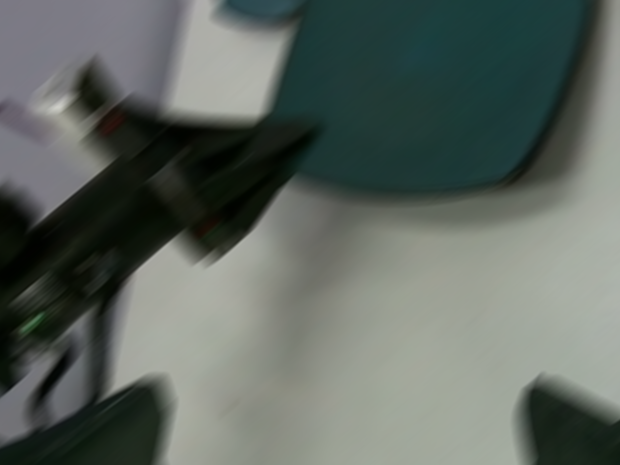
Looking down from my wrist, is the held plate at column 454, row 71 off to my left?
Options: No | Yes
No
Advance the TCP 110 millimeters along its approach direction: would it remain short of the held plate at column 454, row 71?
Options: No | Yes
Yes
